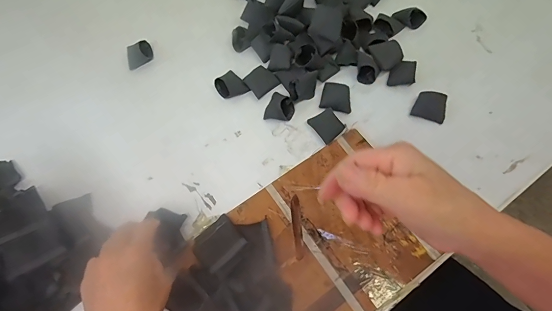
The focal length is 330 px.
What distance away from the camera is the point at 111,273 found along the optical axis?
0.293 m

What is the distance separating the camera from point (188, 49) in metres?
0.502

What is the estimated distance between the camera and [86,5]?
548 mm

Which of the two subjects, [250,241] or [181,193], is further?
[181,193]

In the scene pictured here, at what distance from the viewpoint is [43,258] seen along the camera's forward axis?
1.195ft

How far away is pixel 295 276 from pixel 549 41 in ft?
1.592

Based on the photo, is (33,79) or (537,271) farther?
(33,79)

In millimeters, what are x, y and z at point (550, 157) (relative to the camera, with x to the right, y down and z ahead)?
(349, 2, 425)

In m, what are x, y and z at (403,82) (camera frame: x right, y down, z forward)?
(0.176, -0.101, 0.461)

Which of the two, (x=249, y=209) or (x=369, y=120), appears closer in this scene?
(x=249, y=209)

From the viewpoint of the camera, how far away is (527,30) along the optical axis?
0.490 m

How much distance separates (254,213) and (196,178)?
0.091 metres

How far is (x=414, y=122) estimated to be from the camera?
0.441 m

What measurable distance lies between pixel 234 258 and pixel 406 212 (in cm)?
20.2

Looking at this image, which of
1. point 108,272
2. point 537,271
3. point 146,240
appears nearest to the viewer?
point 537,271

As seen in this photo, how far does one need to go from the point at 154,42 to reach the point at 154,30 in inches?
0.96

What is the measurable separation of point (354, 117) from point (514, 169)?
206mm

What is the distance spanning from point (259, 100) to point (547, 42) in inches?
16.48

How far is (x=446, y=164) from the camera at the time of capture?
1.392 ft

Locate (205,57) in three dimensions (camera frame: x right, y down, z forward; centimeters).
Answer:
(-10.5, -14.5, 49.5)

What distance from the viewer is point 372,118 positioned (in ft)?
1.463

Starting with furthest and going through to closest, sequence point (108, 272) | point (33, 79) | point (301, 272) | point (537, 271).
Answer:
point (33, 79) > point (301, 272) > point (108, 272) > point (537, 271)

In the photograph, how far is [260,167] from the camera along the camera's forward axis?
1.406ft
